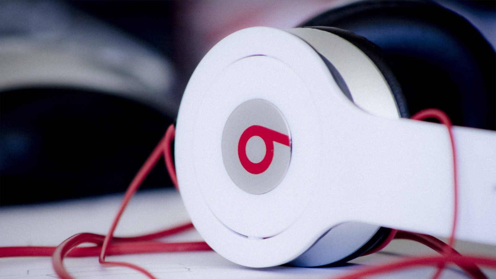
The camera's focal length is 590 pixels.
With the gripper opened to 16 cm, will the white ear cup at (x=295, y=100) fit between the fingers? yes
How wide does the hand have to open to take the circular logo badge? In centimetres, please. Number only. 2.7
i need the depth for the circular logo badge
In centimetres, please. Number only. 17.2
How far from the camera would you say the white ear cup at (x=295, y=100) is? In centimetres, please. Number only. 16.4
